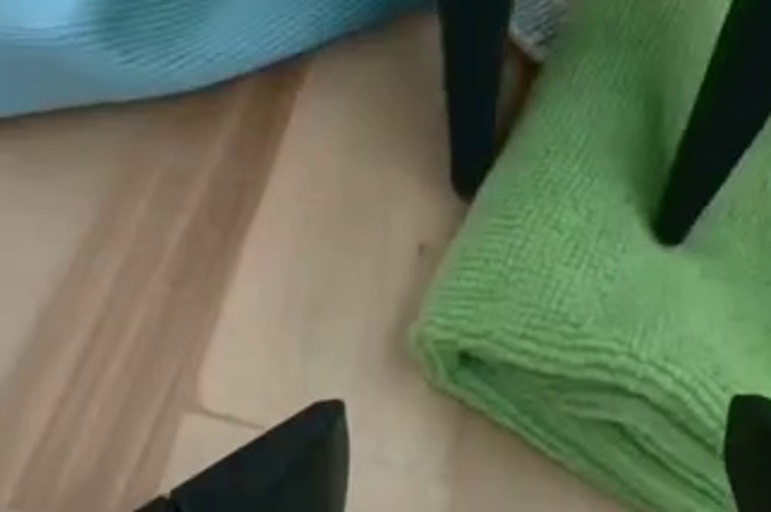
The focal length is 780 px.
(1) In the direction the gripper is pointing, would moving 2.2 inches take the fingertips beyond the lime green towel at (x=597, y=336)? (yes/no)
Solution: yes
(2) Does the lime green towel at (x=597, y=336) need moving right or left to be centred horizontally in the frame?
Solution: left
